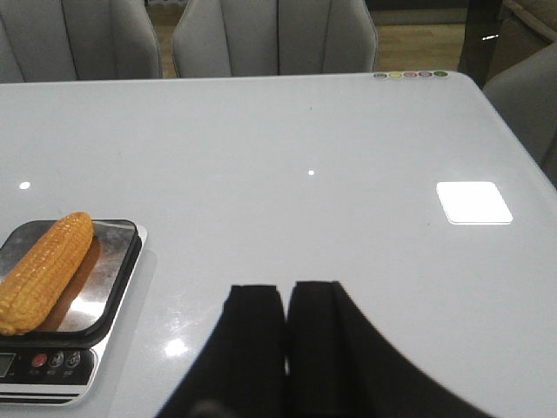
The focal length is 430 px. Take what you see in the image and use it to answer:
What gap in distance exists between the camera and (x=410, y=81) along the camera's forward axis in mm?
785

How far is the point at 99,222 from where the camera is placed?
0.47 metres

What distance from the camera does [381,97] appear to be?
74.4 centimetres

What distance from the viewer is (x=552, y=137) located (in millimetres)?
727

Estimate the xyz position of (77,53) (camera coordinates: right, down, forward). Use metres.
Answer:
(-0.510, -0.372, 1.108)

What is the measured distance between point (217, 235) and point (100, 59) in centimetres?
80.1

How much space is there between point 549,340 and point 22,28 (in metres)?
1.22

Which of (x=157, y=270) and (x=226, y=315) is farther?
(x=157, y=270)

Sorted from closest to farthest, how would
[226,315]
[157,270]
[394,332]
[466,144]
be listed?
[226,315]
[394,332]
[157,270]
[466,144]

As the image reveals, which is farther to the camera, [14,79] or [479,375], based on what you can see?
[14,79]

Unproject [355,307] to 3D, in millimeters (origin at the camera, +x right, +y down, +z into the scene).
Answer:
(19, 26, 101)

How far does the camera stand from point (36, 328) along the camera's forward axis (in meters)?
0.37

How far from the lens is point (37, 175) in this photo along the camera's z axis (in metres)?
0.61

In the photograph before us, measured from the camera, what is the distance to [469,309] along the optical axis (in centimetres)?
41.2

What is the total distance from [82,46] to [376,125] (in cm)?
81.7

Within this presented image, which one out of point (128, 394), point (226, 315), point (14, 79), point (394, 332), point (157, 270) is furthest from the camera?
point (14, 79)

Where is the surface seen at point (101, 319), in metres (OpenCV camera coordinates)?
(-0.153, 0.105, 0.379)

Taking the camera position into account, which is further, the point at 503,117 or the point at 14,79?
the point at 14,79

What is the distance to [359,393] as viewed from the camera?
2.89 inches

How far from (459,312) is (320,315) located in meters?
0.36

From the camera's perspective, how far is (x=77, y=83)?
2.774 ft

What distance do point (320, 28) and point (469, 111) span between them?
47.2 centimetres

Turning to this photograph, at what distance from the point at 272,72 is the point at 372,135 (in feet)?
1.76
